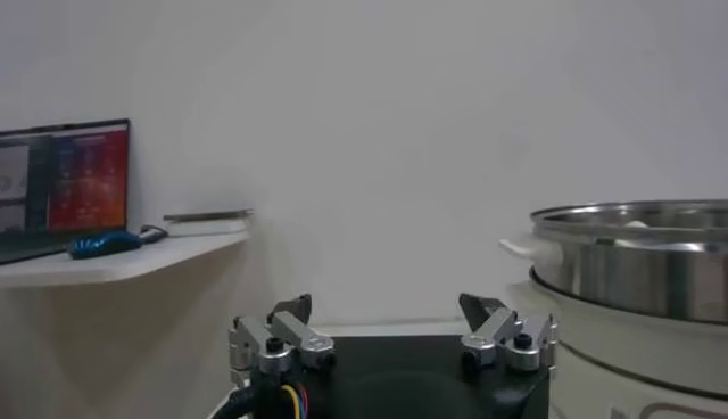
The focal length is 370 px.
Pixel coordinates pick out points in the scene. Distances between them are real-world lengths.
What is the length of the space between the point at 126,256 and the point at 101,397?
0.55 m

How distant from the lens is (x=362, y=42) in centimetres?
69.6

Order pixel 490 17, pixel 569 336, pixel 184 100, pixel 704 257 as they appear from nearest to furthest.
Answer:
pixel 704 257
pixel 569 336
pixel 490 17
pixel 184 100

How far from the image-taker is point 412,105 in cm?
69.9

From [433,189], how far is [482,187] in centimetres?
9.1

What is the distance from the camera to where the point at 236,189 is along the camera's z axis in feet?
2.41

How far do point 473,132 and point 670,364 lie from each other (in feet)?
1.60

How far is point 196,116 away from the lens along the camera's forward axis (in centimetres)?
72.8

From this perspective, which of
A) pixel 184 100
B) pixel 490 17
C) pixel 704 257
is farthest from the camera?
pixel 184 100

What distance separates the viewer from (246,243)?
0.74 meters

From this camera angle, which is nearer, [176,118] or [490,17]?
[490,17]

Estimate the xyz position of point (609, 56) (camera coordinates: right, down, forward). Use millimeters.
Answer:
(433, -280, 663)

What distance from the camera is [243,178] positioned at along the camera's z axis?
0.73m

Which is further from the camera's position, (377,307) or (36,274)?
(377,307)

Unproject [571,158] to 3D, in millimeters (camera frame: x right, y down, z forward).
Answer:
(376, -100, 684)

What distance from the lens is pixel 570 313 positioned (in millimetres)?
352

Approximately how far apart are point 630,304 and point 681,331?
35mm

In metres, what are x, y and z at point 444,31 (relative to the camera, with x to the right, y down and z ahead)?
(0.141, -0.333, 0.683)

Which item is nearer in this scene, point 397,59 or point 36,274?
point 36,274

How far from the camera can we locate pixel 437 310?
729mm

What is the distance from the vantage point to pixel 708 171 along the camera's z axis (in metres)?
0.67

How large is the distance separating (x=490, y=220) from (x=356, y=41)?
1.375ft

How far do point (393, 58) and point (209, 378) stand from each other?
2.434 ft
